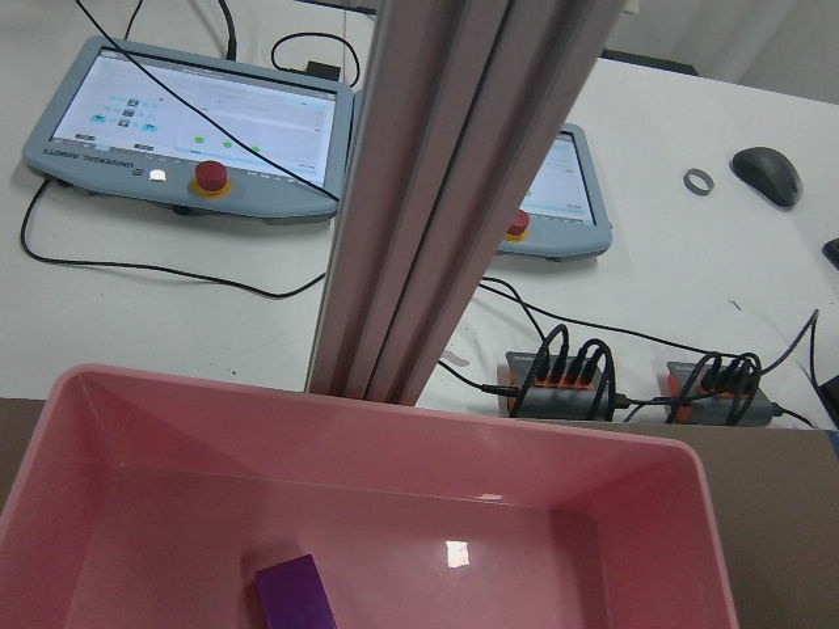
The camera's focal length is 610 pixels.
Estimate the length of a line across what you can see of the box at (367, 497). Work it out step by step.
Actual span ≈ 32.3 cm
Edge pixels: (9, 497), (708, 497)
Apparent span = 708 - 9 = 699 px
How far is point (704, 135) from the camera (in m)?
0.93
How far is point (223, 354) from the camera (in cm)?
53.4
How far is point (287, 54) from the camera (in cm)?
79.1
